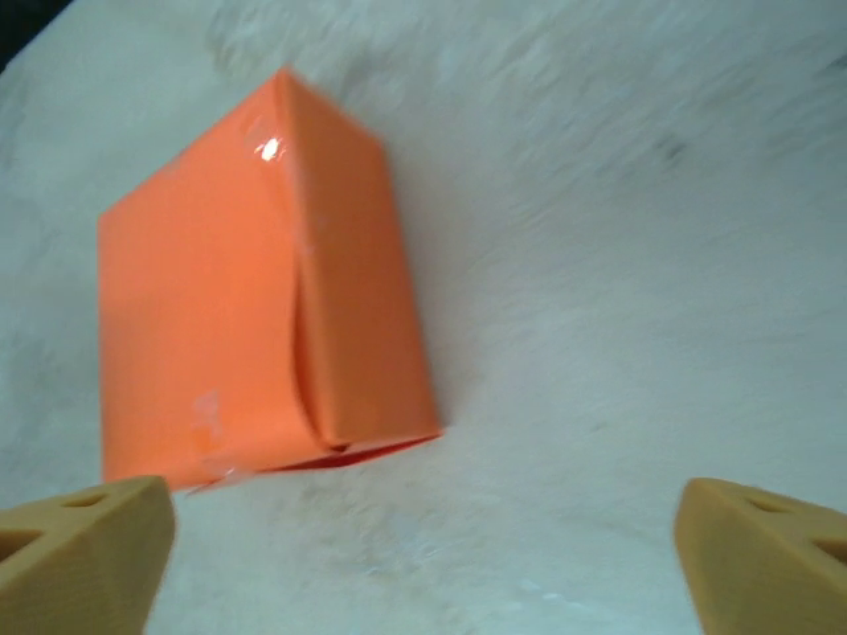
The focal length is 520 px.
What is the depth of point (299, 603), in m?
0.262
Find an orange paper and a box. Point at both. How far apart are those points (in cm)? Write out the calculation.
Orange paper: pixel (348, 265), depth ≈ 20.8 cm
Box: pixel (240, 306), depth ≈ 20.0 cm
Difference across the image ≈ 4.4 cm
Depth difference = 20.8 - 20.0 = 0.8 cm
Total distance = √(difference across the image² + depth difference²) = √(4.4² + 0.8²) = 4.5 cm
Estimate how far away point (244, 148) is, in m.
0.215
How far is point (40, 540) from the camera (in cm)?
7.0
